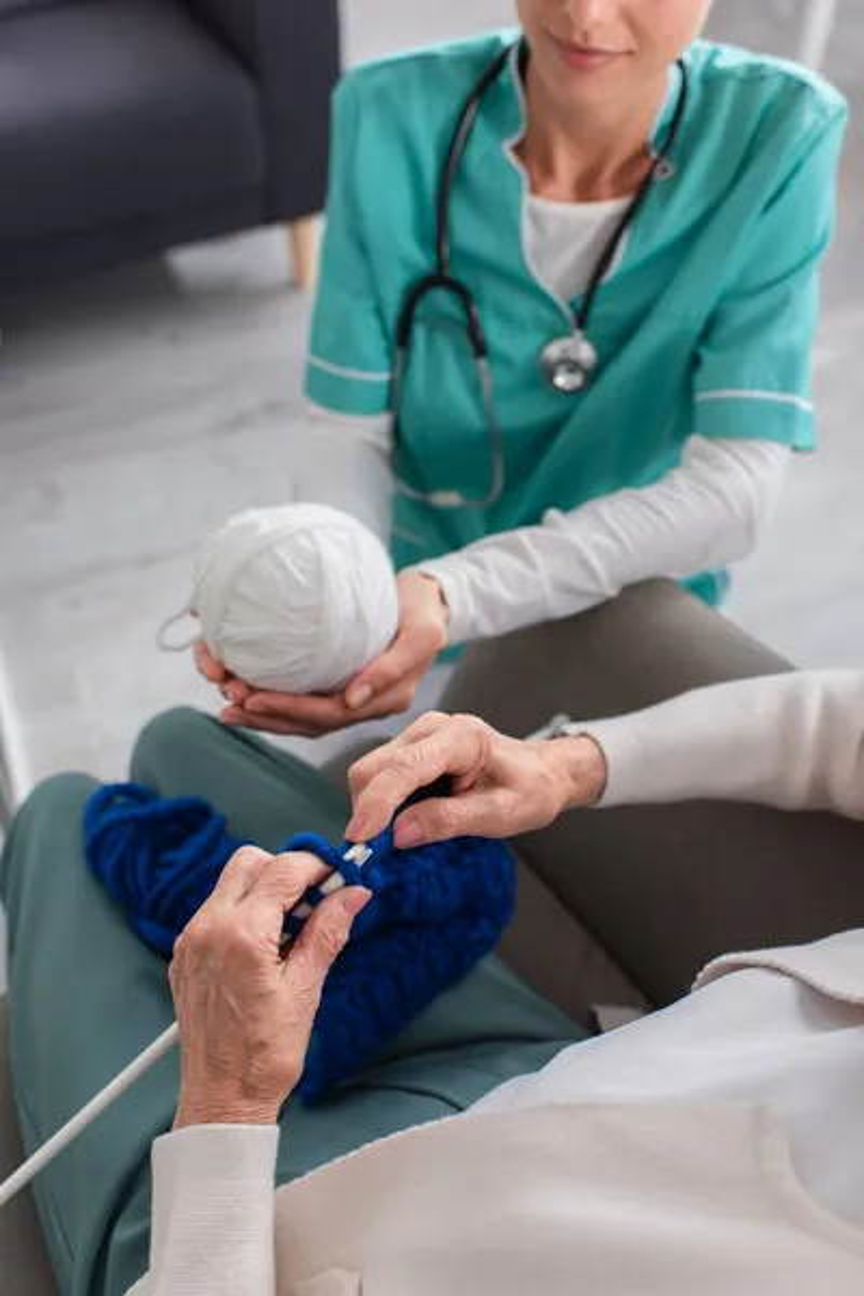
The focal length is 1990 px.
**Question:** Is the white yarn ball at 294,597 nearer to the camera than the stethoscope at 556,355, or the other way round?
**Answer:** white yarn ball

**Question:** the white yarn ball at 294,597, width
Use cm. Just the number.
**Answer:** 12.5

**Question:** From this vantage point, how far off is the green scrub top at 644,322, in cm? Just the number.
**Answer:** 150.2

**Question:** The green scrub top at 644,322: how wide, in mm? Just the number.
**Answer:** 444

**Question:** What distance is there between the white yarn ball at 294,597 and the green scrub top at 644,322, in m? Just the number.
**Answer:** 0.384

